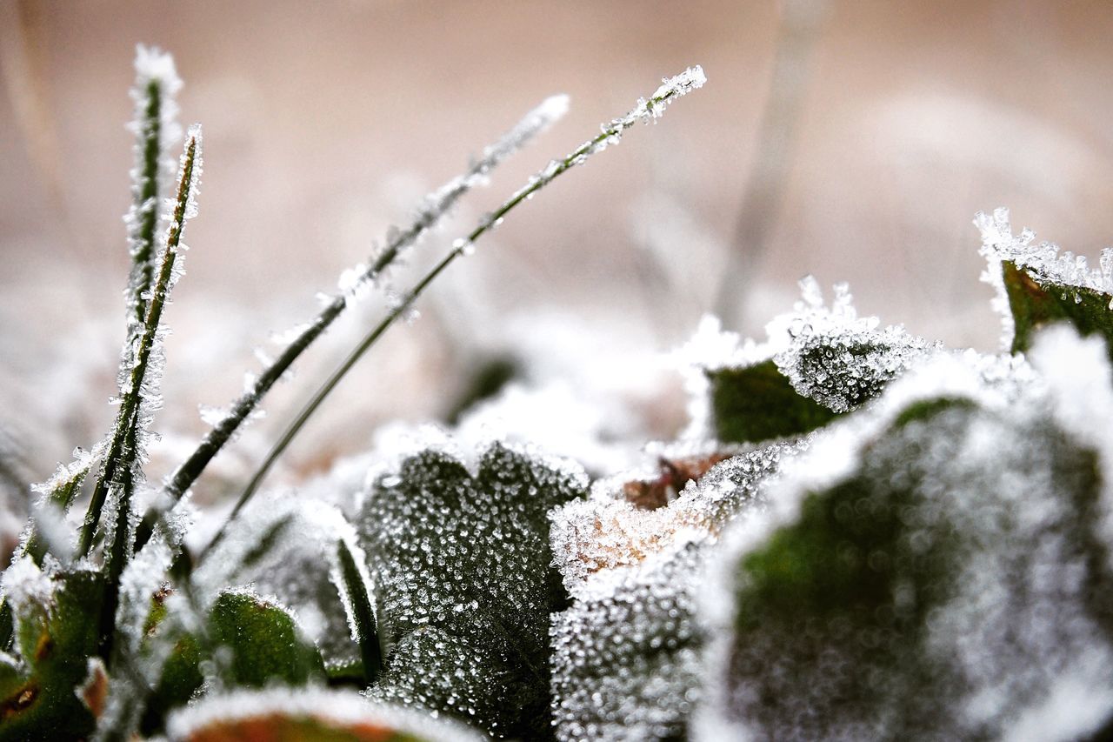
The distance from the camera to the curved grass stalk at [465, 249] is 9.1cm.
